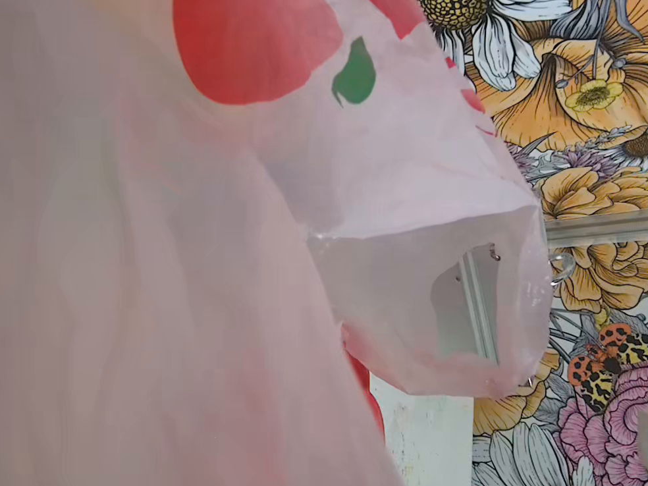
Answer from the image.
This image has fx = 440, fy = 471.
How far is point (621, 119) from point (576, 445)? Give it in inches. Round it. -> 20 inches.
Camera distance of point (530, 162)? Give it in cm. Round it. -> 73 centimetres.
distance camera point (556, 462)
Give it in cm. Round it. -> 76 centimetres.
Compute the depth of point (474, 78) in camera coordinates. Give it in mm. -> 591 millimetres.
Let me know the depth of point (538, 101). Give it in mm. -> 610 millimetres.
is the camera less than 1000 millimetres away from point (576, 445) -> Yes.
